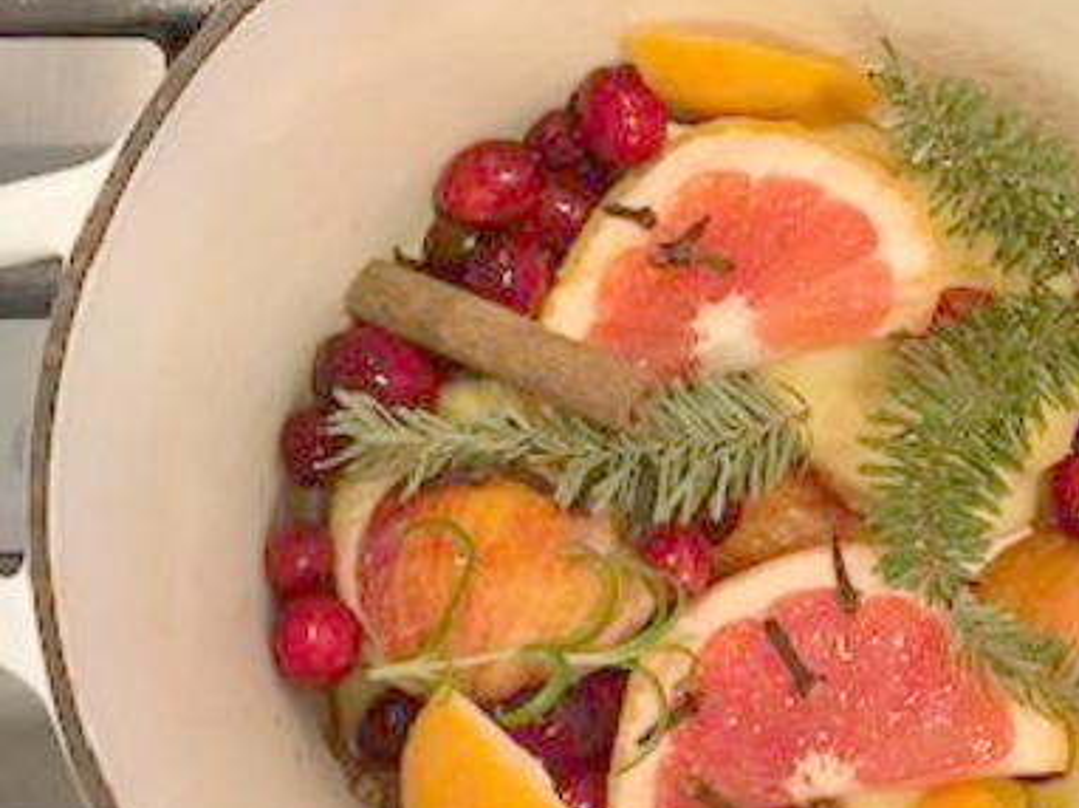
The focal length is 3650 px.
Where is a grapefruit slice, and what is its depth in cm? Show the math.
Position in the image: (812, 699)
Endpoints: (625, 710), (1054, 721)
Apparent span = sqrt((1054 - 625)^2 + (721 - 710)^2) = 429 px
Physical span: about 8.1 cm
Depth = focal length * physical span / apparent span = 3650 * 8.1 / 429 = 68.9 cm
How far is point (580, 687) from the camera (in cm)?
68.9
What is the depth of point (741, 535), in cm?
70.3
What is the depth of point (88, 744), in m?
0.61
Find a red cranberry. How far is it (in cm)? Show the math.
Position in the image: (377, 368)
Endpoints: (317, 357), (439, 382)
Apparent span = sqrt((439 - 317)^2 + (382 - 357)^2) = 125 px
Physical span: about 2.4 cm
Depth = focal length * physical span / apparent span = 3650 * 2.4 / 125 = 70.1 cm
